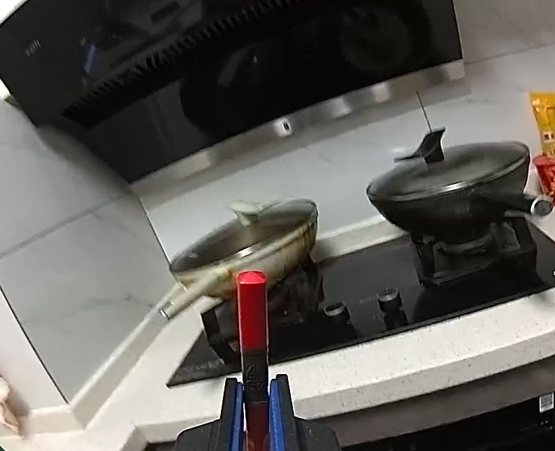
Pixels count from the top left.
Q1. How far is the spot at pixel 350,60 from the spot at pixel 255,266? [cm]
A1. 49.2

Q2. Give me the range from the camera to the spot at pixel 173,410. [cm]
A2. 65.8

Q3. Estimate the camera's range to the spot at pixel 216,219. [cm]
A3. 116.8

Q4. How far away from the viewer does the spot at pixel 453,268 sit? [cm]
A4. 73.8

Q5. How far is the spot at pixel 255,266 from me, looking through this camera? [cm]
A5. 74.8

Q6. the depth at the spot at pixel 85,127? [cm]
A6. 94.6

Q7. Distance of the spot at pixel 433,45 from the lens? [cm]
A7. 85.0

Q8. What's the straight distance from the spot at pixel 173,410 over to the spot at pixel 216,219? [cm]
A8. 60.3

